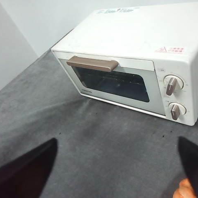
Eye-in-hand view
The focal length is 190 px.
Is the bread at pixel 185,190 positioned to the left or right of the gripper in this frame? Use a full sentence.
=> Measured against the claw, the bread at pixel 185,190 lies right.
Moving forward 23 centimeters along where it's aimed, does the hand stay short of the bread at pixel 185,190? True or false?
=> False
